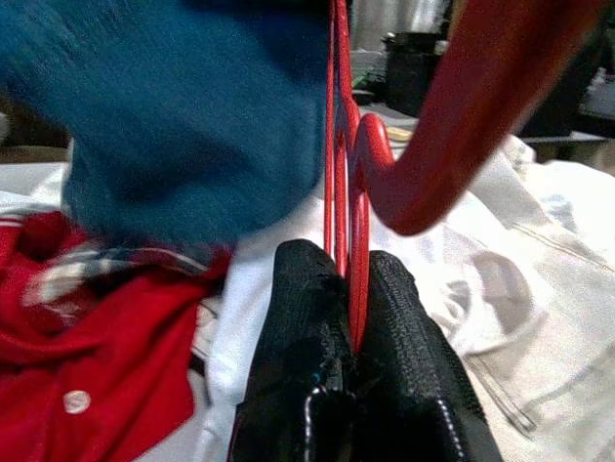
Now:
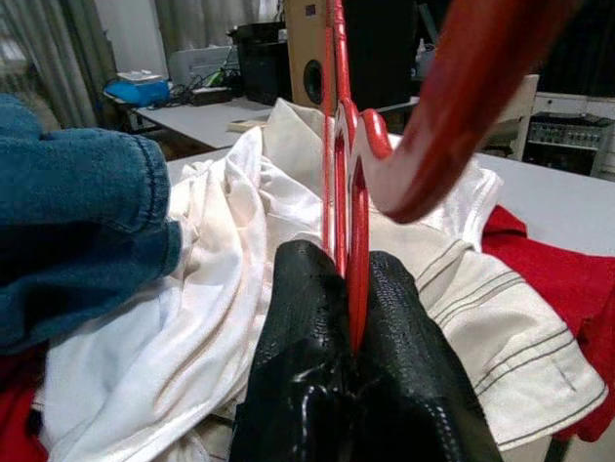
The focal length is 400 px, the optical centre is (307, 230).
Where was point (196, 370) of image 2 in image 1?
hidden
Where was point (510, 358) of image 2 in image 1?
out of view
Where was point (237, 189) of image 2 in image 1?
hidden
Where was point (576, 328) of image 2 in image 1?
out of view
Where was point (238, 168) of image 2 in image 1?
hidden
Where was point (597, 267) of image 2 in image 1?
out of view
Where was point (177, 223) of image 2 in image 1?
hidden
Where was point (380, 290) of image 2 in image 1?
on the gripper
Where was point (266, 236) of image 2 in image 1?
[434, 245]
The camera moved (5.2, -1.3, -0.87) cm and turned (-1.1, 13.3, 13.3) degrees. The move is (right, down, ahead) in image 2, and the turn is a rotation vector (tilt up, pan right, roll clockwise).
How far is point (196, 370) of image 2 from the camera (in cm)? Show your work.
Match in image 1: hidden, so can't triangulate
Estimated depth ≈ 19.9 cm
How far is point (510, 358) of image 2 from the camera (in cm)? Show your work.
Match in image 1: out of view, so can't triangulate
Estimated depth ≈ 19.8 cm
